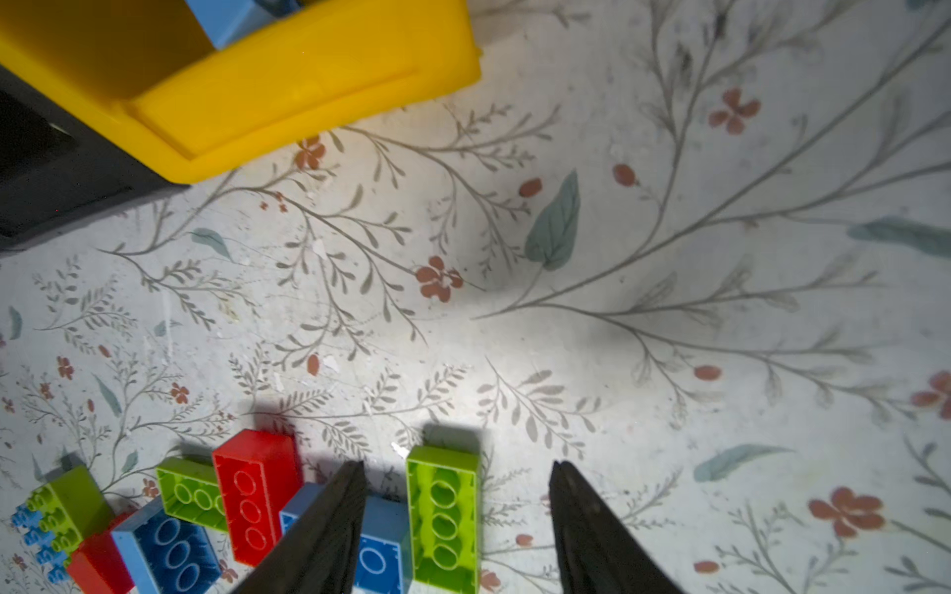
In image pixel coordinates, with x growing rightward, does the green brick at column 441, row 471 have a smaller x value than the red lego at column 255, row 461? no
If the green brick at column 441, row 471 and the red lego at column 255, row 461 swapped places, which way would the red lego at column 255, row 461 have to move across the image, left or right? right
